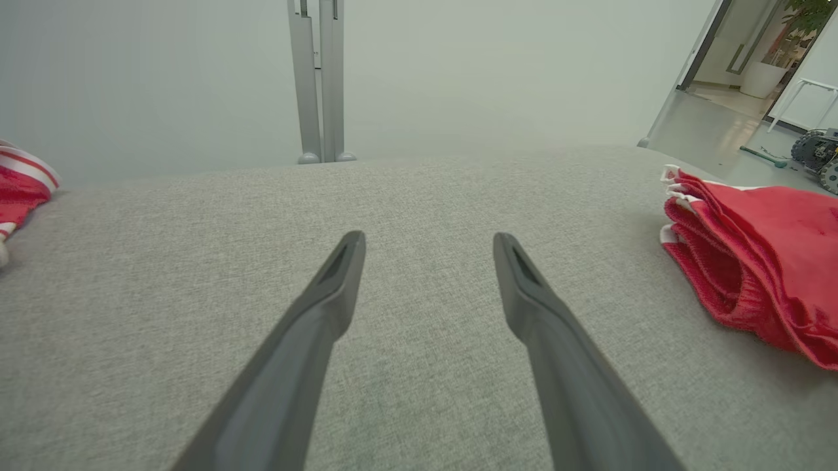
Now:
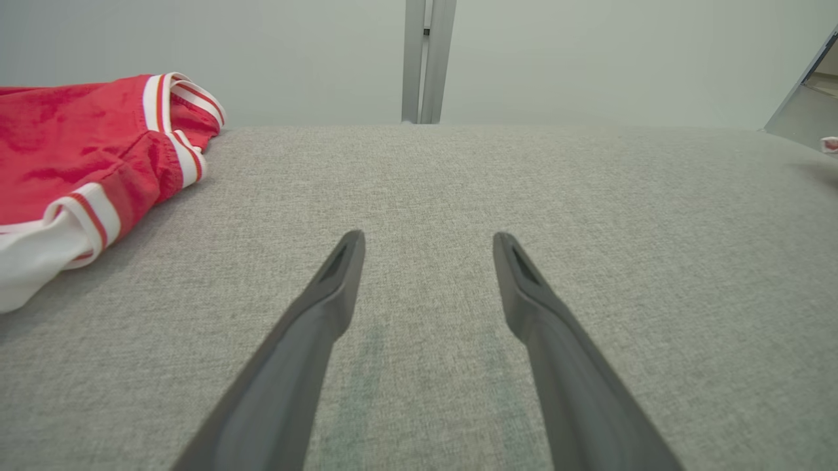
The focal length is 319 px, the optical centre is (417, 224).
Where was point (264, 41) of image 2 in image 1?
[137, 83]
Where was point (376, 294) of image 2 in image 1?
[172, 393]
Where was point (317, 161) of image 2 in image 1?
[153, 228]
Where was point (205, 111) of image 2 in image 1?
[28, 177]
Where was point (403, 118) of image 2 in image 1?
[305, 156]
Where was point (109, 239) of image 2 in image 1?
out of view
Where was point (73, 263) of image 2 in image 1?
out of view
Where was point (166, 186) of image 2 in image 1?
out of view
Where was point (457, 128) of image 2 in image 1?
[331, 173]
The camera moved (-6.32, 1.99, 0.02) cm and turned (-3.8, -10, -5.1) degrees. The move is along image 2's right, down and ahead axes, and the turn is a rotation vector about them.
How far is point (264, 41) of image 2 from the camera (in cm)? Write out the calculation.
Match in image 1: (137, 83)
Lens distortion: too large to triangulate
Estimated depth ≈ 49.4 cm
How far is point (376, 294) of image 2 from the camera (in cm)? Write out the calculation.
Match in image 1: (172, 393)
Lens distortion: too large to triangulate
Estimated depth ≈ 14.6 cm
